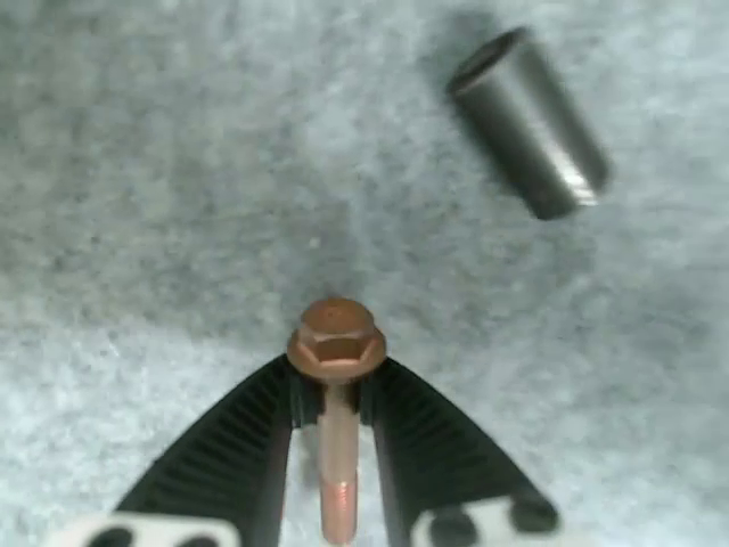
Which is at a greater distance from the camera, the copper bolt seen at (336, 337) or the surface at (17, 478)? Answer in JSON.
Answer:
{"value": "surface at (17, 478)"}
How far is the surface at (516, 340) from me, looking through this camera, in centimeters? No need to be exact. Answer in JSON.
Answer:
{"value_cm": 13}
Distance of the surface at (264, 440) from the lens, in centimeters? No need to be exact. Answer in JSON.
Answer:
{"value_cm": 10}
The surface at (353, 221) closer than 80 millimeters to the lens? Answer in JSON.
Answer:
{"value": false}
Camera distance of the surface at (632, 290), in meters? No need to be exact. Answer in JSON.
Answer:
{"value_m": 0.13}
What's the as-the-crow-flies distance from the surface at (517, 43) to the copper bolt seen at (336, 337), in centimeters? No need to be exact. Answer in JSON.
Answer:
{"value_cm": 6}
